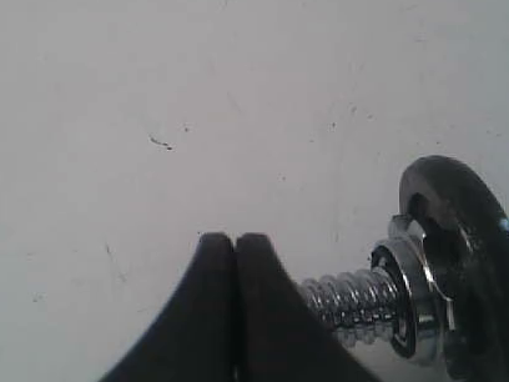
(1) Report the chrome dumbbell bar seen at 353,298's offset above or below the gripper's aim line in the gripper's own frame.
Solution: 5.3 cm down
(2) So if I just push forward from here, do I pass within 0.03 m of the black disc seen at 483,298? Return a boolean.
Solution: false
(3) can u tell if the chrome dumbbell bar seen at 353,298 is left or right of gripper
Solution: right
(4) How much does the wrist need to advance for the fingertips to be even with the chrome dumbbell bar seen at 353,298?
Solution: 6.4 cm
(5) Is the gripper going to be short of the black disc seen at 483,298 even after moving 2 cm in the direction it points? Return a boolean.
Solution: true
